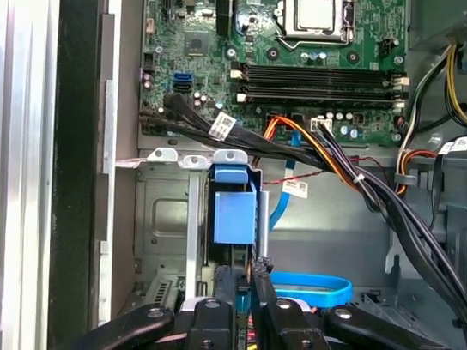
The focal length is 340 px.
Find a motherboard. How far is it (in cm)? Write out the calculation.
Position in the image: (264, 28)
Endpoints: (143, 41), (405, 41)
Span in pixels = 405 − 143 = 262 px
Real span ≈ 24.4 cm
Distance = focal length × real span ÷ span in pixels = 340 × 24.4 ÷ 262 = 31.7 cm
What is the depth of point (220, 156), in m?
0.173
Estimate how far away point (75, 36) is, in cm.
15.4
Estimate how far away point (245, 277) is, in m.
0.171
